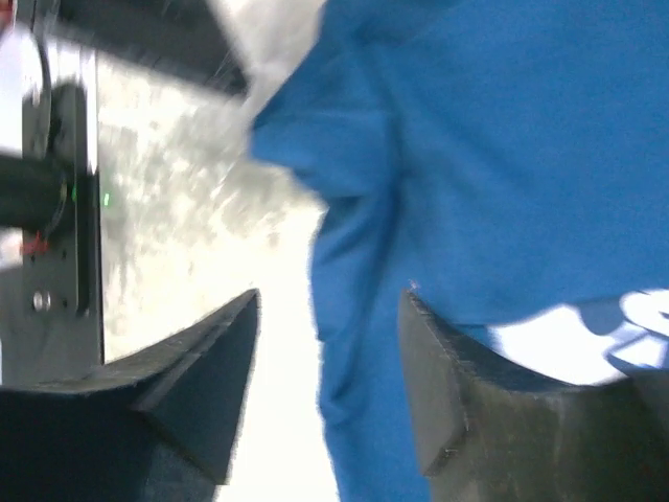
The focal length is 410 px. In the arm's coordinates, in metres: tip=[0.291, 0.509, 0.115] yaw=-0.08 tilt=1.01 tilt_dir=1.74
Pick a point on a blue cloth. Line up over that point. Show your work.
Blue cloth: pixel (479, 140)
Spot straight below the gripper: (390, 295)
Gap right in the picture: about 0.049 m
Gap up in the picture: about 0.080 m
Picture right, in the arm's axes = (cos(yaw), sin(yaw)) = (cos(-0.08), sin(-0.08)) = (0.997, -0.080)
Picture up, in the arm's axes = (-sin(yaw), cos(yaw)) = (0.080, 0.997)
Move = gap right * picture right + gap up * picture up = 0.049 * (0.997, -0.080) + 0.080 * (0.080, 0.997) = (0.055, 0.076) m
Target = tip + move = (0.291, 0.509) + (0.055, 0.076) = (0.346, 0.585) m
Length of the move = sqrt(0.055^2 + 0.076^2) = 0.094 m
Lined up already (within 0.02 m)? 0.094 >= 0.02, so no
